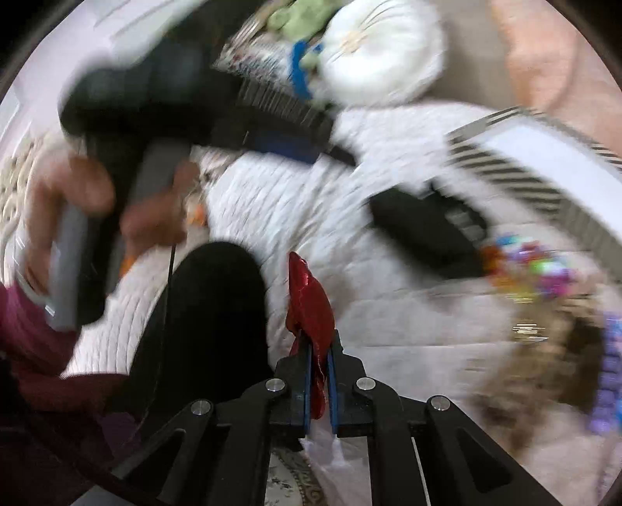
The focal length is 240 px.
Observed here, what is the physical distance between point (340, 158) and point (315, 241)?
0.277 ft

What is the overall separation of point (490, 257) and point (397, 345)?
0.091 metres

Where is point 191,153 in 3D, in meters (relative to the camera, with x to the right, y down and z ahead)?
(-0.064, -0.065, 0.102)

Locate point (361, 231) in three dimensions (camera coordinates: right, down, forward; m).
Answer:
(0.041, -0.039, 0.199)

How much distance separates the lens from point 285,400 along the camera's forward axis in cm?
7.1

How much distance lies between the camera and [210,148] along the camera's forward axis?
10.3cm

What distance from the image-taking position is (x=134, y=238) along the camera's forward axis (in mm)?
98

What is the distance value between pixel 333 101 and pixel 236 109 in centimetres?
60.7

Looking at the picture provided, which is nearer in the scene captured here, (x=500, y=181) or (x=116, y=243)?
(x=116, y=243)

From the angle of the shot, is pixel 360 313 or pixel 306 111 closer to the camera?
pixel 306 111

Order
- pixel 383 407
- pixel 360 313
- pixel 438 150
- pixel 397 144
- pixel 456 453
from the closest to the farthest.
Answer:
pixel 456 453, pixel 383 407, pixel 360 313, pixel 438 150, pixel 397 144

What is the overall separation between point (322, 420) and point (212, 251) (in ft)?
0.692

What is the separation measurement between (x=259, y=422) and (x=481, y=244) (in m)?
0.175

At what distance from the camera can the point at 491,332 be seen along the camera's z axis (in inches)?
4.24

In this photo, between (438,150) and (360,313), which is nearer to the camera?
(360,313)

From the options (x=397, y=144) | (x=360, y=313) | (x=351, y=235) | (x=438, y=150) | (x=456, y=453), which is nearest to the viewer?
(x=456, y=453)

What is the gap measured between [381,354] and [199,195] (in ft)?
2.351

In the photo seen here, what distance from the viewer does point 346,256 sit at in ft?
0.621

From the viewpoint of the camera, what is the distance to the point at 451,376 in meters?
0.105

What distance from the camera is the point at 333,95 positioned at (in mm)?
507

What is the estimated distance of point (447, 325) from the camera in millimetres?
123

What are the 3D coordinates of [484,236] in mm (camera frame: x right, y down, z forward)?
(130, -31, 146)

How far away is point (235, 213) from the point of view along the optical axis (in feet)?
1.195
